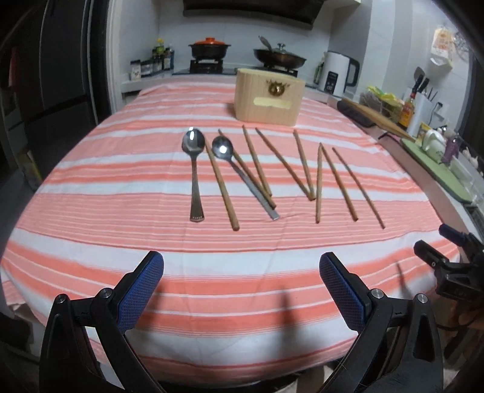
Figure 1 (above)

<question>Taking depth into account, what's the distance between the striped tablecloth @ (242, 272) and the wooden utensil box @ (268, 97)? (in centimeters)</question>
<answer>38.9</answer>
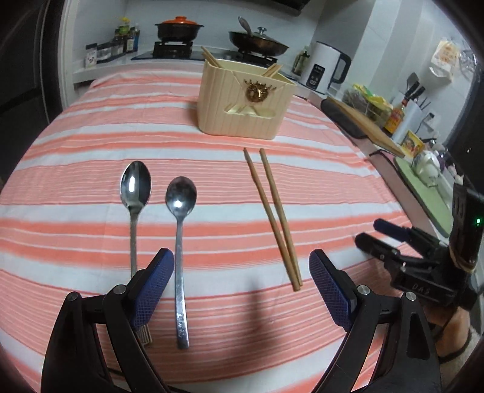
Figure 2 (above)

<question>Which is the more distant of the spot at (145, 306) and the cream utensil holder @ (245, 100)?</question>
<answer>cream utensil holder @ (245, 100)</answer>
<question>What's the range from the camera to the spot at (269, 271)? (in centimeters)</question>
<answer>18.3</answer>
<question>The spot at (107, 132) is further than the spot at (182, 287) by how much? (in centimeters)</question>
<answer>11.1</answer>
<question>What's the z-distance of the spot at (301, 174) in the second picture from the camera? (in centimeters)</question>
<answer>31.1</answer>
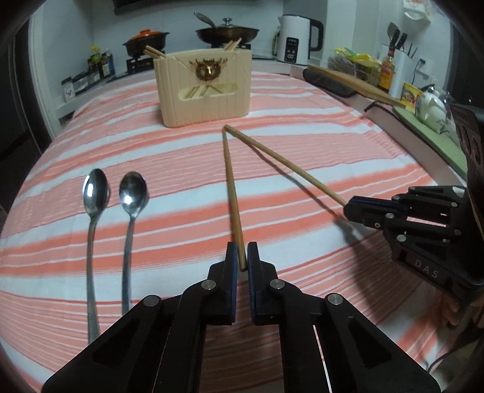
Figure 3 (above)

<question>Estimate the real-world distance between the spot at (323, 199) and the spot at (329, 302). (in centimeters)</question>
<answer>14.3</answer>
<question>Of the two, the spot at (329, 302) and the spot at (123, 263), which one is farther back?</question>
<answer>spot at (123, 263)</answer>
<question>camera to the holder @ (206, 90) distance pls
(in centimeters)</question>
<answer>26.2</answer>
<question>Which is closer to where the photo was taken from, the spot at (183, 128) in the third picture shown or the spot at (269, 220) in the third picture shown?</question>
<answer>spot at (269, 220) in the third picture shown</answer>
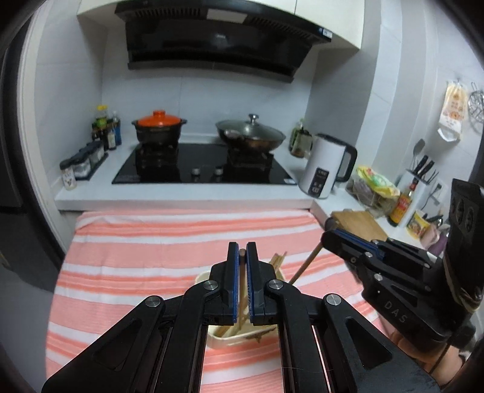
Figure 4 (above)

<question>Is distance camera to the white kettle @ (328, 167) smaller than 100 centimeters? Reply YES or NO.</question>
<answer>YES</answer>
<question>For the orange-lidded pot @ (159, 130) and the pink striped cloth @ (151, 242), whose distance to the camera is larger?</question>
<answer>orange-lidded pot</answer>
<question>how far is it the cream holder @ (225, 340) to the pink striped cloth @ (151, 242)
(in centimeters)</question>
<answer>35.6</answer>
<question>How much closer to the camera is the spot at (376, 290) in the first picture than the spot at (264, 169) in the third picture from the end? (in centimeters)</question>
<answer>22.8</answer>
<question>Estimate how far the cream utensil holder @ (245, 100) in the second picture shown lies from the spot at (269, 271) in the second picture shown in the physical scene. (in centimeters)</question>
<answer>26.3</answer>
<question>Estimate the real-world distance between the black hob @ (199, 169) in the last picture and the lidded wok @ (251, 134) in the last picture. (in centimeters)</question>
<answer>25.0</answer>
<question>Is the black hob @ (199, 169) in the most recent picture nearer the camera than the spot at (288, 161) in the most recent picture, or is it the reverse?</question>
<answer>black hob @ (199, 169) in the most recent picture</answer>
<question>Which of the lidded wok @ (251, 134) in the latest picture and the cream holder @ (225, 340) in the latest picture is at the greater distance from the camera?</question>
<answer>lidded wok</answer>
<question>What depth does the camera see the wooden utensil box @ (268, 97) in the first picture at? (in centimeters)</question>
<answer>39.0</answer>
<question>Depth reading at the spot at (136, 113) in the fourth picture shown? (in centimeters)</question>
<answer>86.1</answer>
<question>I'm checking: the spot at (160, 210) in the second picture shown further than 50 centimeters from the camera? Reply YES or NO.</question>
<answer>NO</answer>
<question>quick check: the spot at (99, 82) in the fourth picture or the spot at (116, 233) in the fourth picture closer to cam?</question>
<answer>spot at (116, 233) in the fourth picture</answer>
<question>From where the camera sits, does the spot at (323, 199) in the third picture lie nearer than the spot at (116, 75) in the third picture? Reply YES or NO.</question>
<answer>YES</answer>
